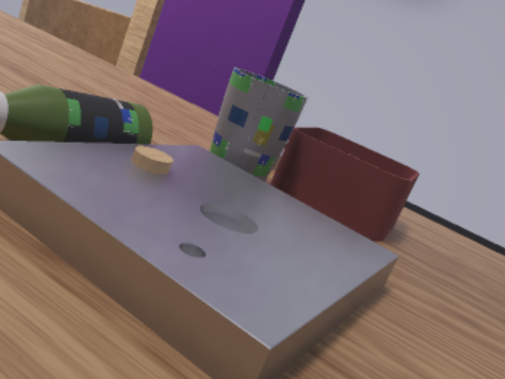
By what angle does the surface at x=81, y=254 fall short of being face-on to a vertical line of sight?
around 90 degrees
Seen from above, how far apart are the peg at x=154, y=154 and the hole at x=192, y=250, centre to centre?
around 0.12 meters
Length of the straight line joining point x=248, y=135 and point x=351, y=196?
around 0.12 meters
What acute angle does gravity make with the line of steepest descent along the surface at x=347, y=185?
around 0 degrees
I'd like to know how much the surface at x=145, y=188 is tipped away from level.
around 0 degrees
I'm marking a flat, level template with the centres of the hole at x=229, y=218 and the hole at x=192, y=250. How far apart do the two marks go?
around 0.07 meters
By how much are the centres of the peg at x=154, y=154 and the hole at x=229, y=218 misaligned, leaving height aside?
around 0.08 meters
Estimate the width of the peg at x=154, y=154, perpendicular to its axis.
around 0.03 meters
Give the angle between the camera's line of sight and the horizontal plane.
around 15 degrees
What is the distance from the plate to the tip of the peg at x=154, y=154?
around 0.01 meters
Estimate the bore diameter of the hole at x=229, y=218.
around 0.04 meters
